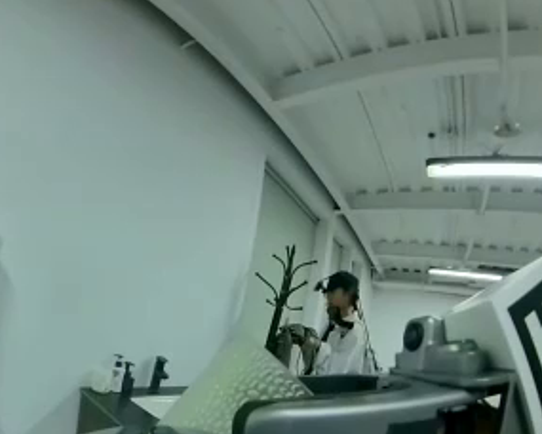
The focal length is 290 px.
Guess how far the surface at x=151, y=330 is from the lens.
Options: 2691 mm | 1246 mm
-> 1246 mm
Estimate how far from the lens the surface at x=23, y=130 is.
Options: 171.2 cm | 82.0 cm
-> 82.0 cm
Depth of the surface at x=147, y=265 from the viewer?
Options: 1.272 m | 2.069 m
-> 1.272 m
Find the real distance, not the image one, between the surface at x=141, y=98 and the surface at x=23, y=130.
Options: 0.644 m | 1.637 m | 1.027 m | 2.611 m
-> 0.644 m
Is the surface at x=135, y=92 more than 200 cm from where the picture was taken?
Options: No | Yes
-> No
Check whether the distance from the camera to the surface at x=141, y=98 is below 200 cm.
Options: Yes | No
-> Yes
